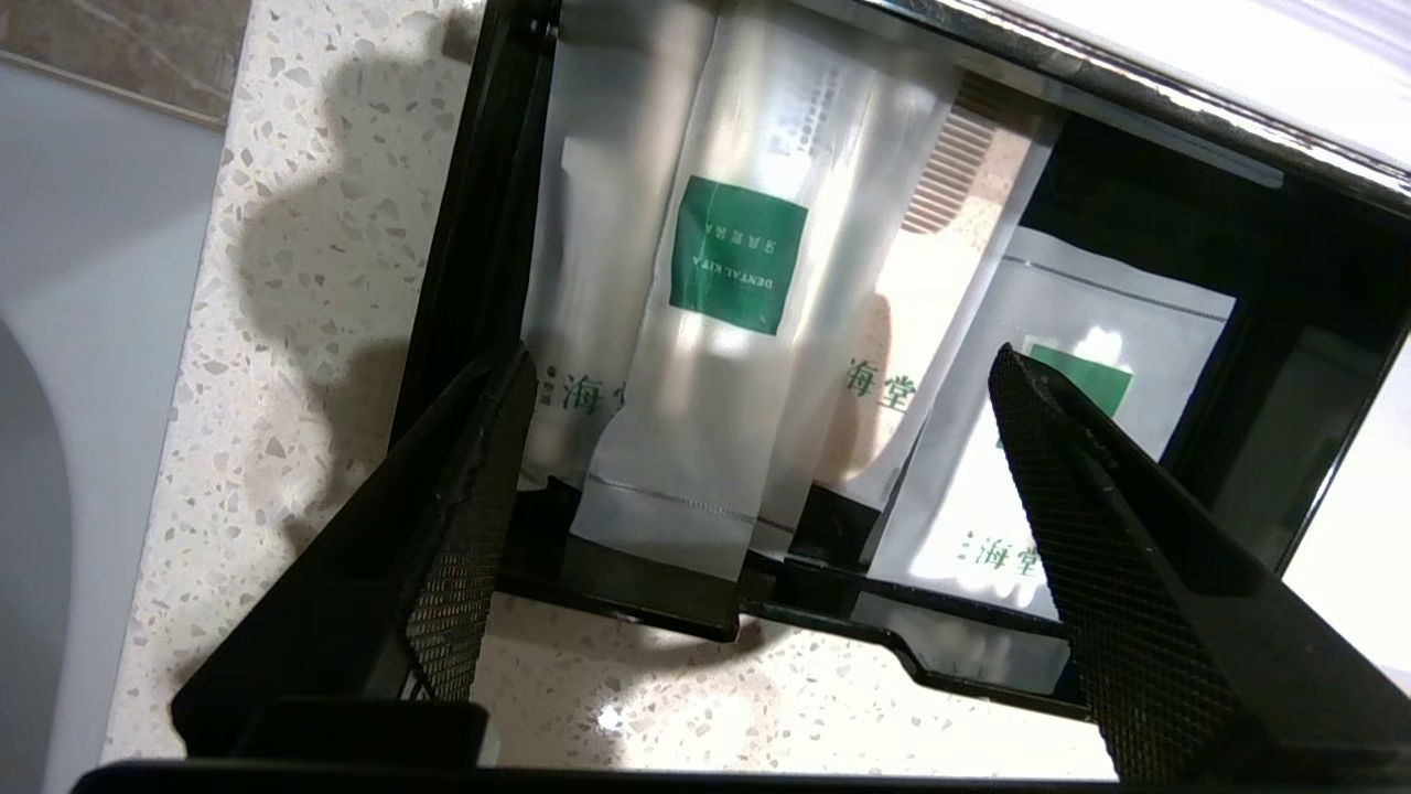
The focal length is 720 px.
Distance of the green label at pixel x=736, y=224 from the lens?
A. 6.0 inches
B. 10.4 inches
A
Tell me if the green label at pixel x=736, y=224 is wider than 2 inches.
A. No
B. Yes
A
